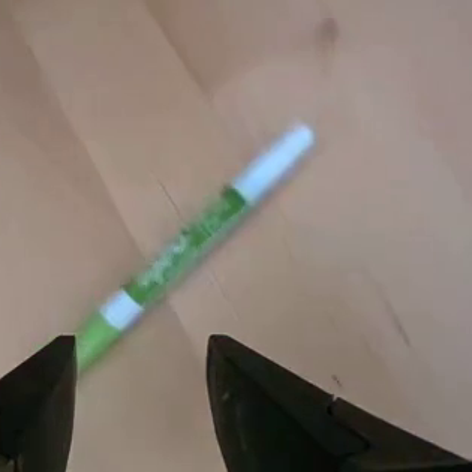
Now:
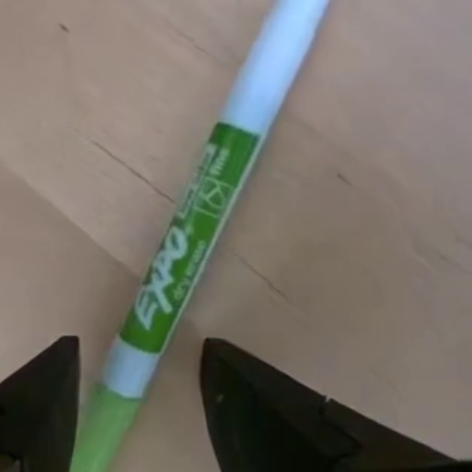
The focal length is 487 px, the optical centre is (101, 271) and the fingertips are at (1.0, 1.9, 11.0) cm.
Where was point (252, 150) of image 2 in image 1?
[241, 207]
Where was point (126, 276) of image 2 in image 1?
[138, 255]
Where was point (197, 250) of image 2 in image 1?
[189, 252]
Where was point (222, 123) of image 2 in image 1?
[230, 186]
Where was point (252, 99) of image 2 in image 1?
[254, 181]
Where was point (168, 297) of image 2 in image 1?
[163, 274]
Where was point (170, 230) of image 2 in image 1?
[177, 234]
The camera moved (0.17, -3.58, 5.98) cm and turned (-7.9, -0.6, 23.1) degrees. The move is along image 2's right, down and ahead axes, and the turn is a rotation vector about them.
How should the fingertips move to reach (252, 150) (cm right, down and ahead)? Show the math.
In image 1: (241, 207)
Lens distortion: small
Without the rotation = (241, 207) rotated by (7.9, 0.6, -23.1) degrees = (200, 85)
Shift in y = 85 − 150 = -65 px
Pixels from centre = 85 − 271 = -186 px
Depth = (focal length × move down − pixels from centre × move ahead) / shift = (487 × (-3.58) − (-186) × 5.98) / (-65) = (-1743.46 − (-1112.28)) / (-65) = -631.18 / (-65) = 9.7 cm
Right of the camera = (x − centre x) × depth / focal length = (252 − 101) × 9.7 / 487 = 3.0 cm
Down from the camera = (y − centre y) × depth / focal length = (150 − 271) × 9.7 / 487 = -2.4 cm
Offset = (right, down, depth) − fingertips = (3.0, -2.4, 9.7) − (1.0, 1.9, 11.0) = (2.0, -4.3, -1.3) cm
Between the fingers? no
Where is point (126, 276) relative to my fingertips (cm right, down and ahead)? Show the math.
In image 1: (138, 255)
Lens distortion: small
Without the rotation = (138, 255) rotated by (7.9, 0.6, -23.1) degrees = (121, 174)
Shift in y = 174 − 276 = -102 px
Pixels from centre = 174 − 271 = -97 px
Depth = (focal length × move down − pixels from centre × move ahead) / shift = (487 × (-3.58) − (-97) × 5.98) / (-102) = (-1743.46 − (-580.06)) / (-102) = -1163.4 / (-102) = 11.4 cm
Right of the camera = (x − centre x) × depth / focal length = (126 − 101) × 11.4 / 487 = 0.6 cm
Down from the camera = (y − centre y) × depth / focal length = (276 − 271) × 11.4 / 487 = 0.1 cm
Offset = (right, down, depth) − fingertips = (0.6, 0.1, 11.4) − (1.0, 1.9, 11.0) = (-0.4, -1.8, 0.4) cm
Between the fingers? maybe
